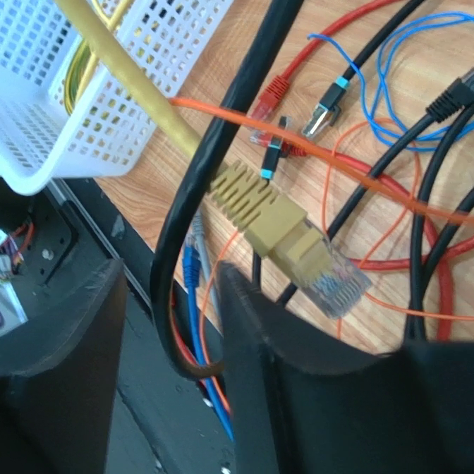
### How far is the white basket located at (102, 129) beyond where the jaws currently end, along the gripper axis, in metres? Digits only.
0.192

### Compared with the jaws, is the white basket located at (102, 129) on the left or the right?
left

